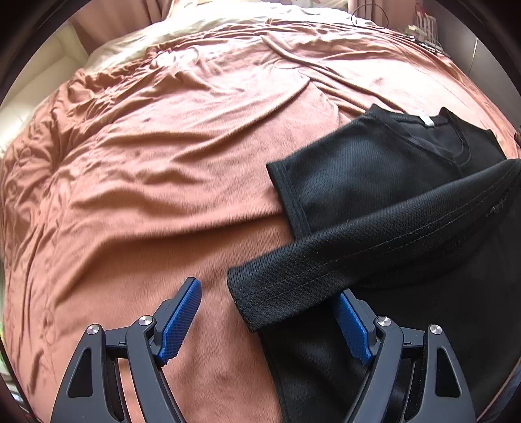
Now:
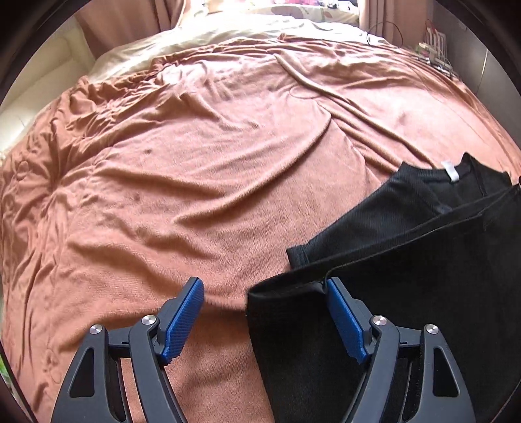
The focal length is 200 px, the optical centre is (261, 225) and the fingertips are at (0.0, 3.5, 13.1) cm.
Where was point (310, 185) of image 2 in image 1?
[287, 125]
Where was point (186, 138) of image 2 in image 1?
[181, 105]
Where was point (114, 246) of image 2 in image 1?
[116, 189]
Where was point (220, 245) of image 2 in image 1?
[209, 172]
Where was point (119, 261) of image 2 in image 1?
[119, 202]
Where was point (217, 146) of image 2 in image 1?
[208, 107]
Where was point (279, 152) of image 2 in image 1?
[262, 105]
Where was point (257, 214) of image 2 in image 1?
[241, 147]
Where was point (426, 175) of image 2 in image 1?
[397, 117]
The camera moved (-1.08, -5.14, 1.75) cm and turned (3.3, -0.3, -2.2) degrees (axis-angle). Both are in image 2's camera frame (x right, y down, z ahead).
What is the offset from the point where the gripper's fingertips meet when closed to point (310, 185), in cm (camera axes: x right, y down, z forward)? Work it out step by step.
Match in image 1: (287, 125)
Lens distortion: too large to triangulate
Depth by eye ≈ 16.1 cm
Right of the camera ≈ 4.1 cm
Down from the camera ≈ -3.3 cm
From the fingertips = (right, down, depth) − fingertips = (4.1, -3.3, 16.1) − (0.0, 3.5, 13.1) = (4.1, -6.8, 3.0) cm
Is that point where the fingertips would close? no
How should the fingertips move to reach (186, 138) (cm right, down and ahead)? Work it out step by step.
Match in image 1: (181, 105)
Lens distortion: too large to triangulate
Depth by eye ≈ 22.5 cm
Right of the camera ≈ -9.5 cm
Down from the camera ≈ -11.1 cm
From the fingertips = (right, down, depth) − fingertips = (-9.5, -11.1, 22.5) − (0.0, 3.5, 13.1) = (-9.5, -14.6, 9.4) cm
Is that point where the fingertips would close? no
